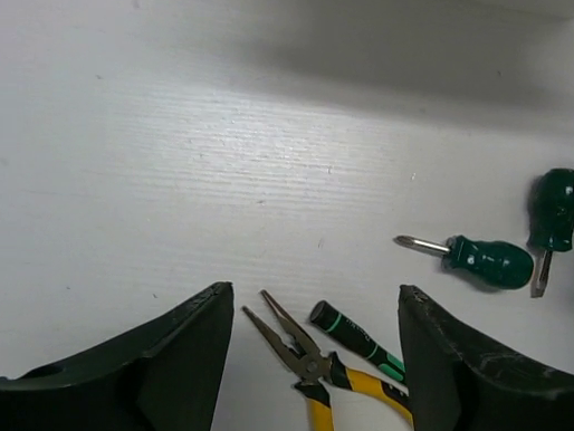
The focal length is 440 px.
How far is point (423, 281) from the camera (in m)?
0.319
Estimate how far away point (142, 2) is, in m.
0.272
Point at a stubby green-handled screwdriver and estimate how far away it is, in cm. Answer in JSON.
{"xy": [557, 201], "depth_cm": 31.5}
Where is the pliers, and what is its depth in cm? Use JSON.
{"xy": [305, 357], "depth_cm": 28.9}
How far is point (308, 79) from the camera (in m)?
0.297
